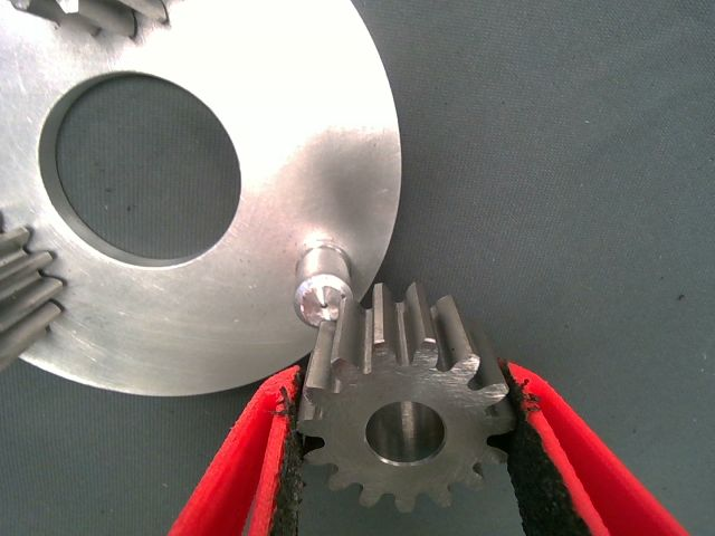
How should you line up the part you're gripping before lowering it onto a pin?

Centre its hole over the pin.

Estimate the distance from the camera to the disc at [279, 146]. I need it in inches. Number only.

4.6

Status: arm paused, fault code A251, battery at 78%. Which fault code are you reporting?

The fault code I'm reporting is A251.

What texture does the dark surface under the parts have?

It has a fine, ribbed texture of thin, closely spaced lines.

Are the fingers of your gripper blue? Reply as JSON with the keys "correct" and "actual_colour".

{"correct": false, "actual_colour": "red with black pads"}

